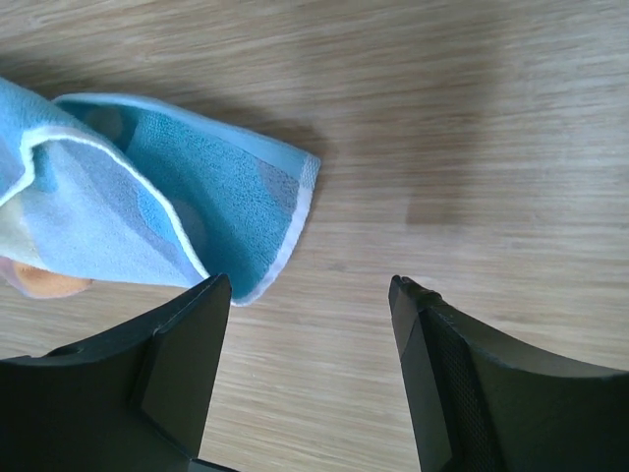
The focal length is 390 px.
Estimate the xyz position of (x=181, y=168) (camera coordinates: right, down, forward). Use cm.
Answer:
(-6.5, -3.3, 18.7)

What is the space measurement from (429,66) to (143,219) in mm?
145

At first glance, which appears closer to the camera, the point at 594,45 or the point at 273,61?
the point at 594,45

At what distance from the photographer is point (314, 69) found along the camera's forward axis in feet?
0.481

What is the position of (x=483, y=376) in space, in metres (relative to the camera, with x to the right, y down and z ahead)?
(0.031, 0.026, 0.071)

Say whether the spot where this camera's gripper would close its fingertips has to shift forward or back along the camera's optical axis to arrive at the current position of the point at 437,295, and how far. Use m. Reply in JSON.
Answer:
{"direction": "back", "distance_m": 0.027}

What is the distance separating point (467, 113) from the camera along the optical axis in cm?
13.7

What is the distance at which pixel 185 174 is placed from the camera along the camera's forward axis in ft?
0.616

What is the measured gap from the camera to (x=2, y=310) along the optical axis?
349mm

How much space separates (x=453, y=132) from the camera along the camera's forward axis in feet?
0.465

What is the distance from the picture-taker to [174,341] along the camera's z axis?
9.1cm

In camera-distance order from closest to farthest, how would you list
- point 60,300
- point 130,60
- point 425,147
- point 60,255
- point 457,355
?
point 457,355
point 425,147
point 130,60
point 60,255
point 60,300

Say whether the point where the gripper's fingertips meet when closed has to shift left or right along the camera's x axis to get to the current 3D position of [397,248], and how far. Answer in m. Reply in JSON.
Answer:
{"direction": "right", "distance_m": 0.040}

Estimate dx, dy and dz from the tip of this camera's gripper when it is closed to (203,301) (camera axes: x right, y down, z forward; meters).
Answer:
(-0.030, 0.001, -0.036)

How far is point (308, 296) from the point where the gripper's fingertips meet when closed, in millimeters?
63

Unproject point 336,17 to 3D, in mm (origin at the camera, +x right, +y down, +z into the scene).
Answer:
(7, -77, 135)

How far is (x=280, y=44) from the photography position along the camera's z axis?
5.75 inches

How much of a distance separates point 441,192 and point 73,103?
0.166 m

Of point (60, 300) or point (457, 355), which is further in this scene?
point (60, 300)

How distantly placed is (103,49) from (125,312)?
0.182m

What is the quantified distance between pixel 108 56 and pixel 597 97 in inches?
7.70

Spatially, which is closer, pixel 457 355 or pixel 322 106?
pixel 457 355

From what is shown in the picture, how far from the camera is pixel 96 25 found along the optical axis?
0.168 metres

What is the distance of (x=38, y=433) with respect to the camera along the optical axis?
5.2 centimetres

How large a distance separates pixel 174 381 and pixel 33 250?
0.559 feet

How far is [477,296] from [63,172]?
20.6 cm

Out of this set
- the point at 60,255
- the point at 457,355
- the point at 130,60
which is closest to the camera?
the point at 457,355
